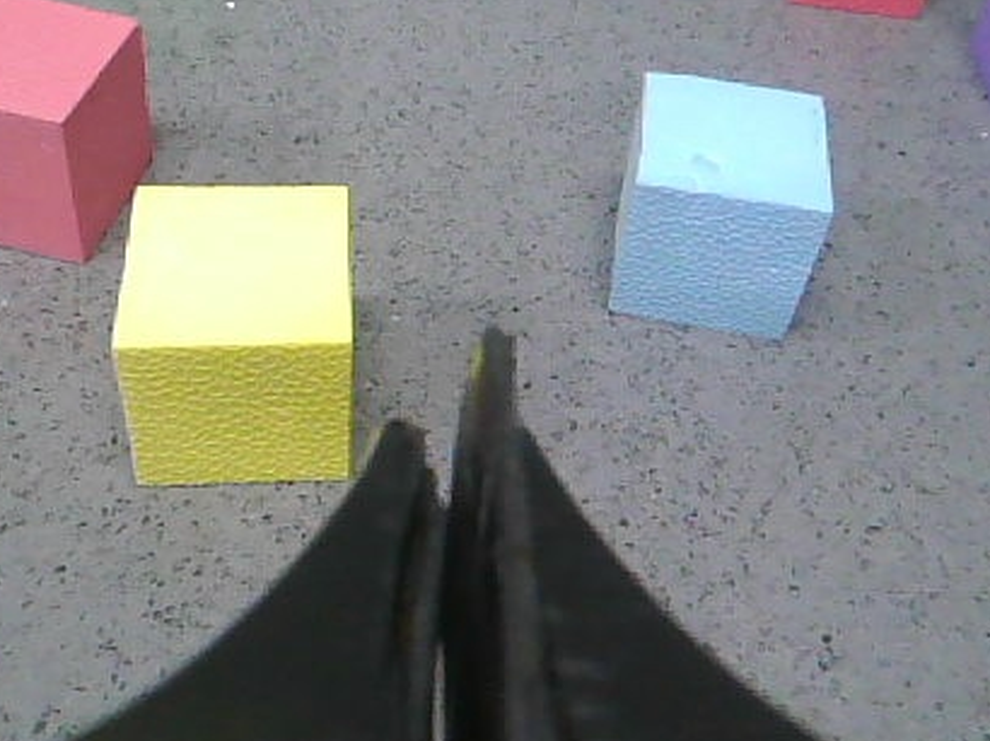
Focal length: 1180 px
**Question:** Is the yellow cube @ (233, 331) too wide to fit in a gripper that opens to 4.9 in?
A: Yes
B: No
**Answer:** B

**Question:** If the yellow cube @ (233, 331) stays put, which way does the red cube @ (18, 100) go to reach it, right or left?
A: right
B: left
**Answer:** A

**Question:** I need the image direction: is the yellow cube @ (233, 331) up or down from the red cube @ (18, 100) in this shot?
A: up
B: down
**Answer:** B

